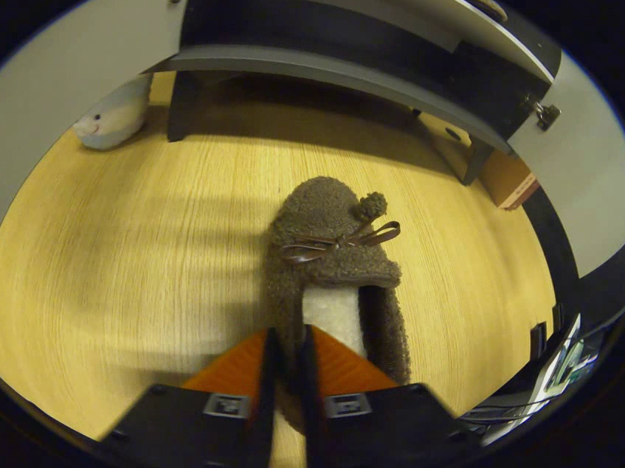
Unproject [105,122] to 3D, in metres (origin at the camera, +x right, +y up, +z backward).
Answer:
(-0.220, 0.137, -0.151)

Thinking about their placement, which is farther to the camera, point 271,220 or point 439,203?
point 439,203

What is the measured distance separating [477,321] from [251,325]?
247 mm

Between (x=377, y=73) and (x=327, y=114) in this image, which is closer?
(x=377, y=73)

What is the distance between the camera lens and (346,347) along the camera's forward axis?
0.379 ft

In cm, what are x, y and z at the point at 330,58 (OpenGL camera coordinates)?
(2.7, 21.5, -18.8)

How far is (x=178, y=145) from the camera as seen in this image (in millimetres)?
210

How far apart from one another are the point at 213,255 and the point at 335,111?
0.31 meters

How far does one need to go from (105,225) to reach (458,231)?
0.39 meters

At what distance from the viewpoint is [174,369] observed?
11.6 cm

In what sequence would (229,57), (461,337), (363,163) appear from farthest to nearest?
(363,163)
(461,337)
(229,57)

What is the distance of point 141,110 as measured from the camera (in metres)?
0.18

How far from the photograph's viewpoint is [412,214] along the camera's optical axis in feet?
0.83

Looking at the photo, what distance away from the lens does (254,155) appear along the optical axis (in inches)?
9.13

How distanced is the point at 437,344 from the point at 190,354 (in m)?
0.21

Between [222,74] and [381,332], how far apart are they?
0.925ft

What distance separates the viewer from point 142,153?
193 mm

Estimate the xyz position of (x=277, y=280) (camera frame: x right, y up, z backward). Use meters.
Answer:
(-0.021, -0.033, -0.143)

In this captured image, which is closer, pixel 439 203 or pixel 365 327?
pixel 365 327

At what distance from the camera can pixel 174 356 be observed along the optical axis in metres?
0.12

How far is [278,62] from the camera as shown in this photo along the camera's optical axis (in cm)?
14.8

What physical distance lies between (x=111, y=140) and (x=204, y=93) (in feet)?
0.57

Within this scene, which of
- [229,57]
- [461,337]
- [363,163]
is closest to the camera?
[229,57]
